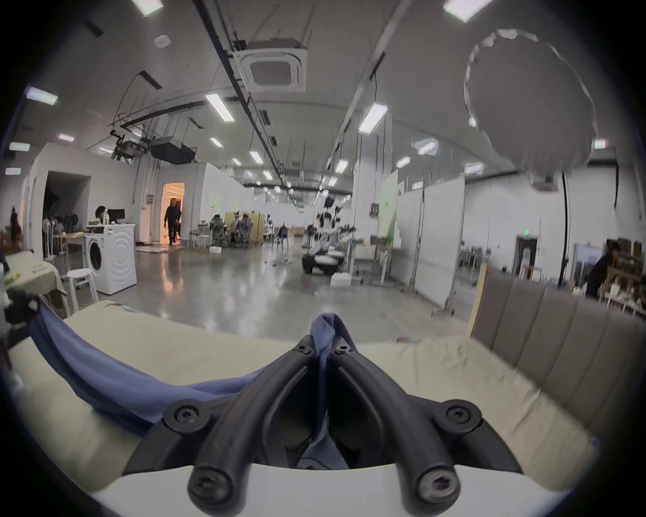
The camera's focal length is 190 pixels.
3D dist pixel <327, 311> to pixel <361, 133>: 5.90 meters.
sensor-to-pixel <352, 288> distance: 3.08 meters.
pixel <268, 362> z-depth: 0.54 meters.
pixel <240, 191> distance to camera: 7.32 meters.
